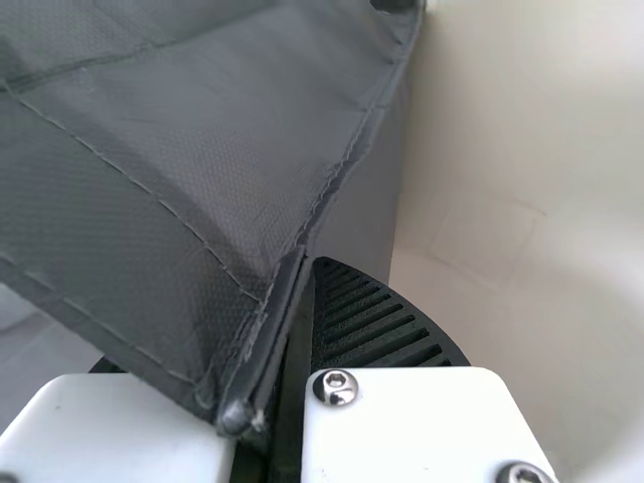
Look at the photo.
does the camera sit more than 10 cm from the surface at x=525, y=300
yes

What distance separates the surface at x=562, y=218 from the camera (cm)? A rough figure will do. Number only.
21

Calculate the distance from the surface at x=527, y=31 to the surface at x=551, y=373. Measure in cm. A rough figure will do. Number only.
22

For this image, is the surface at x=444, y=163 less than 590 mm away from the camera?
yes

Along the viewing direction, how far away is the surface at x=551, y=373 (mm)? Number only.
191

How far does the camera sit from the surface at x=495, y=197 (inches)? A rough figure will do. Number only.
10

